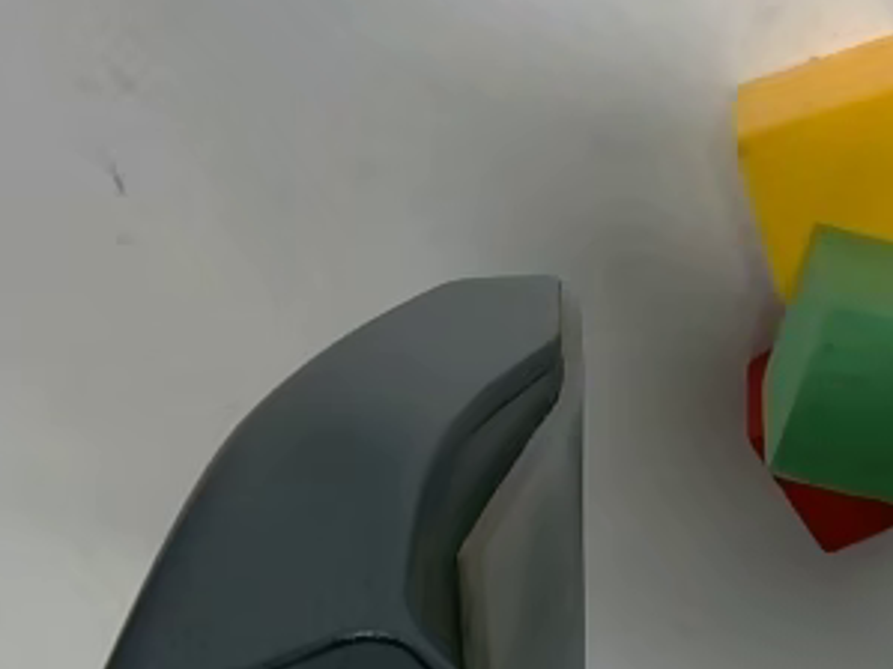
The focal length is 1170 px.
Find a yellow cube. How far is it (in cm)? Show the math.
Position in the image: (840, 144)
Endpoints: (818, 61), (862, 234)
Size in the image = sqrt((862 - 818)**2 + (234 - 61)**2) = 179 px
Physical size ~ 4.0 cm
Distance = focal length * physical size / size in the image = 1170 * 4.0 / 179 = 26.1 cm
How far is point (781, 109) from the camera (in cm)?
24.7
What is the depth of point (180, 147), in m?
0.295
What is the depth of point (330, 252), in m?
0.306
